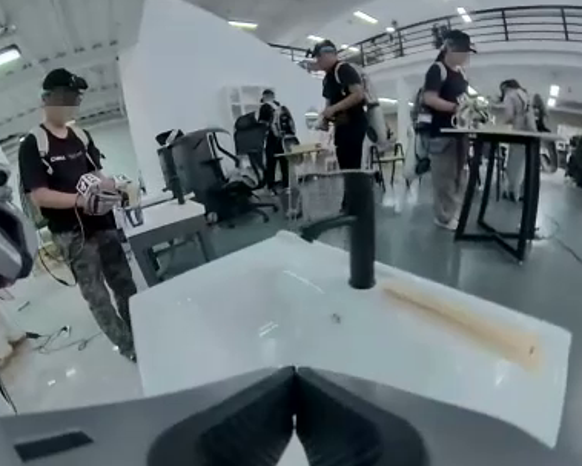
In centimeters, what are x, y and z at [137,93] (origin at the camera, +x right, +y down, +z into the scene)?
(-187.1, -172.4, 233.0)

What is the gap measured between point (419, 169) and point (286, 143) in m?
1.774

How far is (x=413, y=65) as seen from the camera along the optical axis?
4.319 metres

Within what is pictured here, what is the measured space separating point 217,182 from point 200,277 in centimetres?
229.6

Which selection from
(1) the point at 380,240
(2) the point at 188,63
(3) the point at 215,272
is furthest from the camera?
(2) the point at 188,63

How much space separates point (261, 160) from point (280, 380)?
247.7 cm

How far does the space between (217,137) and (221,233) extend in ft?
3.638

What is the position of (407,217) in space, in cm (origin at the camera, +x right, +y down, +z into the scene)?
(107.5, -15.2, 199.1)

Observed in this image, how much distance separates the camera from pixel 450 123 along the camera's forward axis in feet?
4.371

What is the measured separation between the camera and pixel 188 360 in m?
0.272

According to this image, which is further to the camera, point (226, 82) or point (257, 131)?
point (226, 82)

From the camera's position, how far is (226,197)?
2.535 m

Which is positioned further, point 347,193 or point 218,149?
point 218,149

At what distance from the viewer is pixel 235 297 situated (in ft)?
1.337

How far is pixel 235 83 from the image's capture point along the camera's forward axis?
3.474 m

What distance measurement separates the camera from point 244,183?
7.284 ft

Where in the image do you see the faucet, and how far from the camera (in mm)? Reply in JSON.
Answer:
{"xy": [360, 228], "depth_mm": 317}

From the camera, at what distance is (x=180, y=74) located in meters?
2.787
